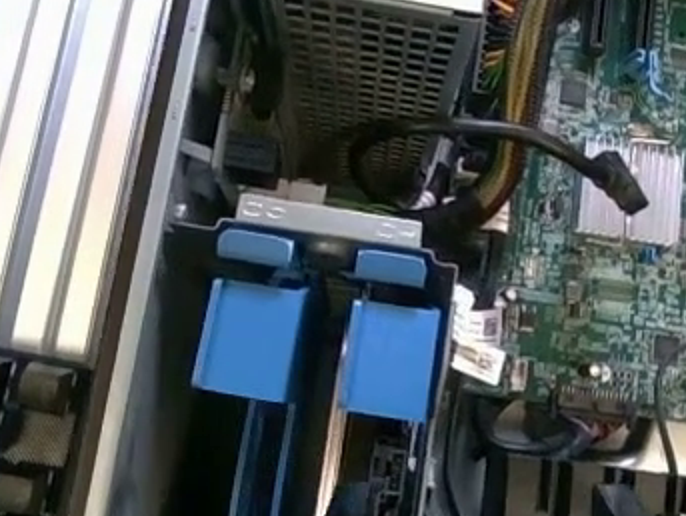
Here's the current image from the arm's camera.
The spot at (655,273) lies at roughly 12.6 inches from the camera.
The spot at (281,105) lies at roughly 9.2 inches from the camera.
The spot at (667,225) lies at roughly 12.4 inches from the camera.
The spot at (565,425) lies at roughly 12.0 inches from the camera.
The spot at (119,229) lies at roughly 14.0 inches from the camera.
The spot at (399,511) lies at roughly 7.1 inches from the camera.
